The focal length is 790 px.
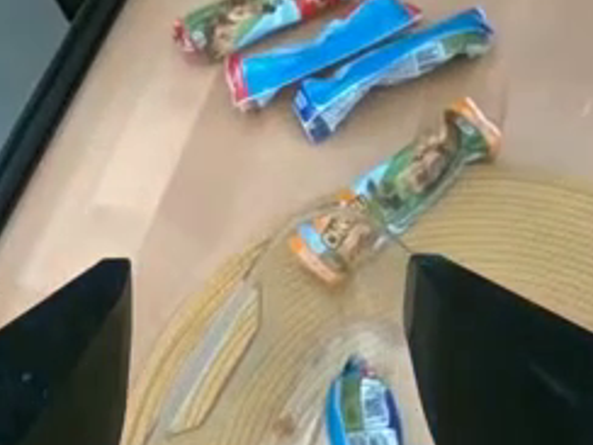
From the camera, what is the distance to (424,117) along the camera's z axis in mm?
505

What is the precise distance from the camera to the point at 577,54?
51.1cm

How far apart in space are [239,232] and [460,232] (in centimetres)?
12.7

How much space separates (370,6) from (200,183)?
0.162m

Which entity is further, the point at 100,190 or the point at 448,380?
the point at 100,190

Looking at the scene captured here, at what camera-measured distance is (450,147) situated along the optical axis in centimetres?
46.4

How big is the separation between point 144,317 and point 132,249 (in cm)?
4.7

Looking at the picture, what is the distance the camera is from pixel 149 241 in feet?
1.605

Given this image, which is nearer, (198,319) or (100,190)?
(198,319)

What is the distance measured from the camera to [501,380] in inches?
3.10

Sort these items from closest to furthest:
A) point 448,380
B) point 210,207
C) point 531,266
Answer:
point 448,380
point 531,266
point 210,207

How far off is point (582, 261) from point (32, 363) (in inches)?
16.25

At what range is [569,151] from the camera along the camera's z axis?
0.479 m

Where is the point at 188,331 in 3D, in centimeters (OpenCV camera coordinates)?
(-6.4, 6.3, 45.7)

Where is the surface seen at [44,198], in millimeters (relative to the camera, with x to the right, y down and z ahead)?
(-171, -16, 516)

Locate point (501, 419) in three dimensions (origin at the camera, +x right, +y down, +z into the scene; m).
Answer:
(0.019, 0.018, 0.080)

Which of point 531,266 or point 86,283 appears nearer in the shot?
point 86,283

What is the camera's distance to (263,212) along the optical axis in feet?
1.601

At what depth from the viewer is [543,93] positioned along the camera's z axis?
1.643 ft

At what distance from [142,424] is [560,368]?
38.5 centimetres

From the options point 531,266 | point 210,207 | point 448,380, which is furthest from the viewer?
point 210,207

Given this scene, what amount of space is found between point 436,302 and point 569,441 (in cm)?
2.7

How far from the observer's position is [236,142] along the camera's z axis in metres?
0.516
